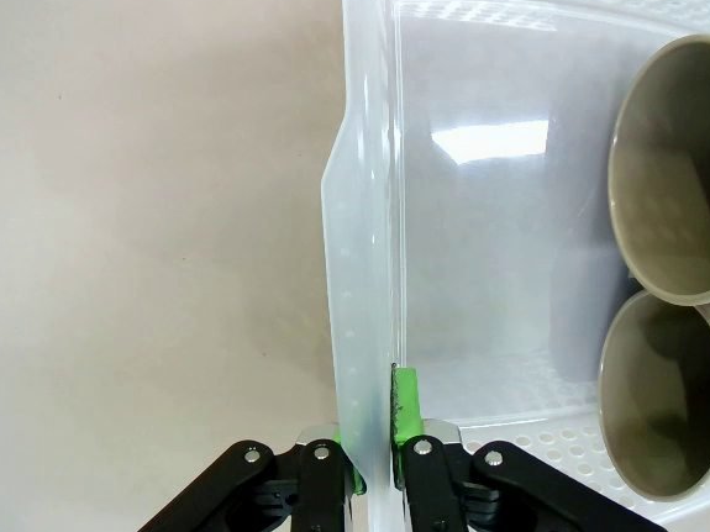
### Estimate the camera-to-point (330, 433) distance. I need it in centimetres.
approximately 10.8 cm

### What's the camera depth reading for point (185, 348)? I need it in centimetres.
approximately 18.5 cm

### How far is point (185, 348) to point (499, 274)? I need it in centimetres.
approximately 13.6 cm

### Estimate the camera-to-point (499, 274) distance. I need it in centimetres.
approximately 17.1 cm

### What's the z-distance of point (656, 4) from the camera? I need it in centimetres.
approximately 12.4 cm

